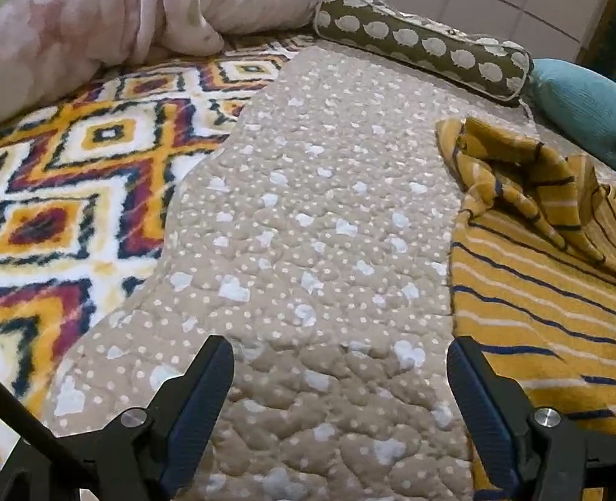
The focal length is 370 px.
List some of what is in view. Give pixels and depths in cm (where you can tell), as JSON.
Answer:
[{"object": "mustard-yellow sweater", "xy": [588, 310], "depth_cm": 23.0}, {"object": "teal cushion", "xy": [588, 110], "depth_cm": 47.9}, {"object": "patterned blanket", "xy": [41, 213], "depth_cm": 20.6}, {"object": "pink floral duvet", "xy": [41, 19]}, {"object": "spotted bolster", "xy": [424, 43], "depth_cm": 55.2}, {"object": "beige dotted quilt", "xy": [314, 231], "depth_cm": 24.3}]

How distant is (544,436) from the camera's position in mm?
62

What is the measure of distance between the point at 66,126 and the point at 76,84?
0.291 ft

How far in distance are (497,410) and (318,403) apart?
8.9cm

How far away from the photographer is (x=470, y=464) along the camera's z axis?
0.461 ft

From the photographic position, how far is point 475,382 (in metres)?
0.087

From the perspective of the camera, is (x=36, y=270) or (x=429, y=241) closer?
(x=36, y=270)

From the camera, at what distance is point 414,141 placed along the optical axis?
38.0 cm

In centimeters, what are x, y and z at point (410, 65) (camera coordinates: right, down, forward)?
(18.5, -34.2, 61.4)

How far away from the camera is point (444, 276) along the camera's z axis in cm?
23.8

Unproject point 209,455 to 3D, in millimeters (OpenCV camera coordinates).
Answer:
(-39, 77, 124)

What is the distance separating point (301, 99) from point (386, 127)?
9.9 centimetres

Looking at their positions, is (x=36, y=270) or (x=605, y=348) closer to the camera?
(x=36, y=270)

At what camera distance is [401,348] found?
18.8 centimetres

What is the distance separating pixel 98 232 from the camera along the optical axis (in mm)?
208

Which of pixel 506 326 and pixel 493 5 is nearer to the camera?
pixel 506 326

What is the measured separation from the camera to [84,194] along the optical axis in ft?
0.753

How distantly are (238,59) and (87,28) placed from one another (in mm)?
232
